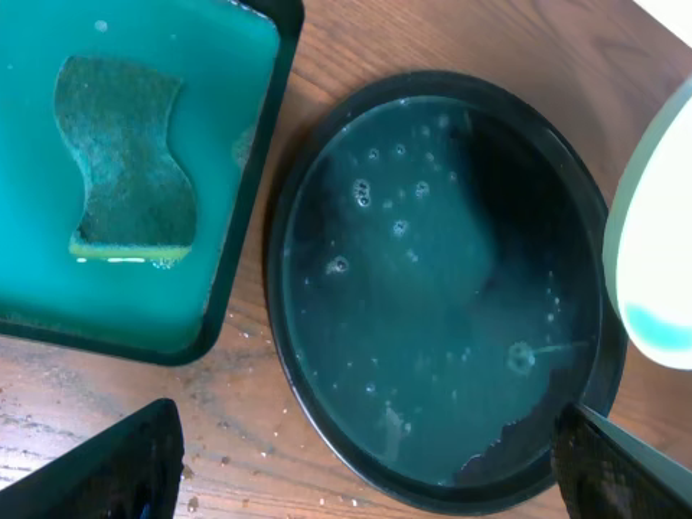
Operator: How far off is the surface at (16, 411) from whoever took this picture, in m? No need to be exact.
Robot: 0.26 m.
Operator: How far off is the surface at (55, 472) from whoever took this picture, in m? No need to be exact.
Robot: 0.06 m.
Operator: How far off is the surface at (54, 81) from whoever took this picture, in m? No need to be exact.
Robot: 0.28 m.
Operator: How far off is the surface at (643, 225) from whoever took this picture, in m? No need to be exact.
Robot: 0.25 m.
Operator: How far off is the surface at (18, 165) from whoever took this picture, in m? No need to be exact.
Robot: 0.27 m.
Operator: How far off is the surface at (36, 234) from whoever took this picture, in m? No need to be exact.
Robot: 0.27 m.
